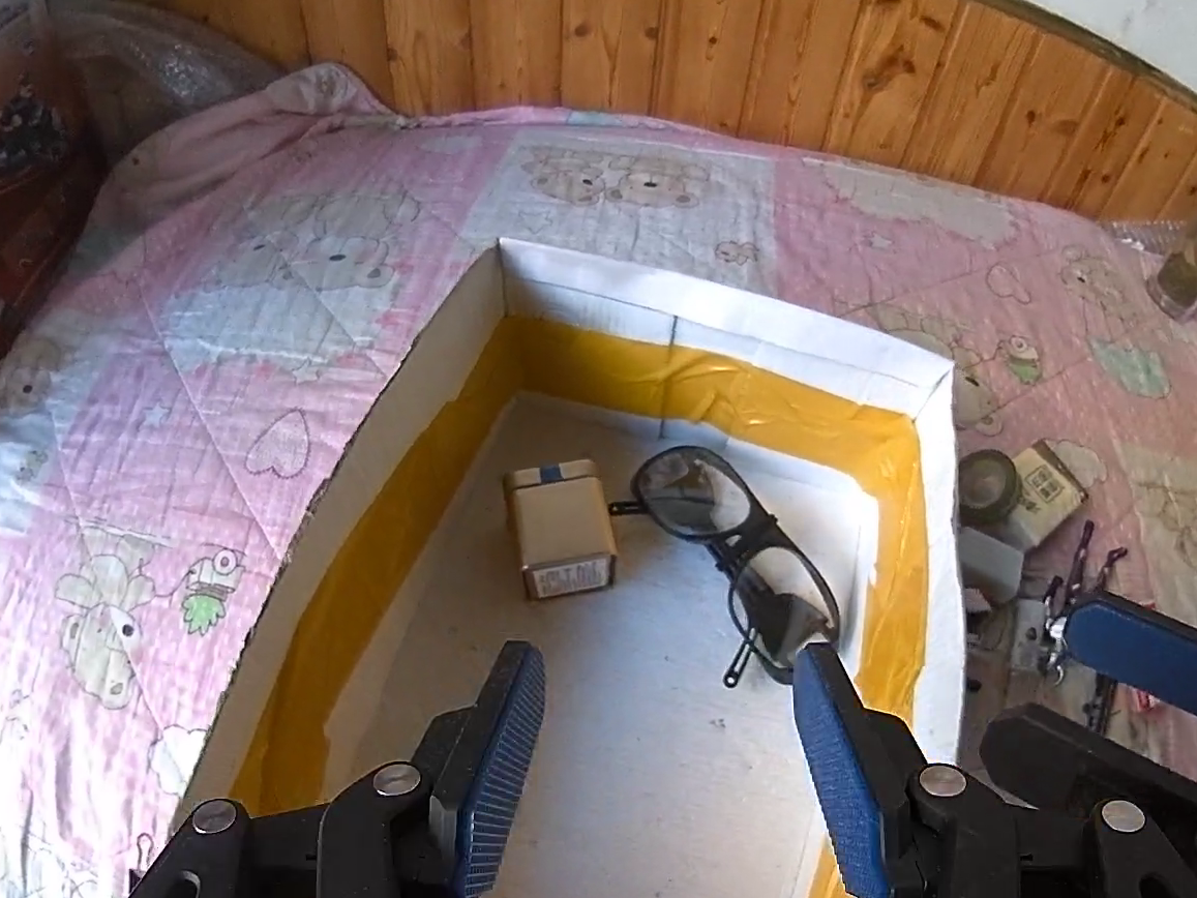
(1) Compute the norm of the vector from the small tan carton near (566,533) to the pink cartoon quilt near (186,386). I need it in cm. Reply in plain English.
Solution: They're about 32.1 cm apart.
(2) Looking at the picture, what's the actual width of the small tan carton in cm? Reply in plain English.
Solution: My estimate is 4.5 cm.
(3) How far does the camera sit from the container in cm? Reply in plain English.
Solution: 25.2 cm.
(4) between the small tan carton and the pink cartoon quilt which is further from camera
Reply in plain English.
Solution: Looks like the pink cartoon quilt.
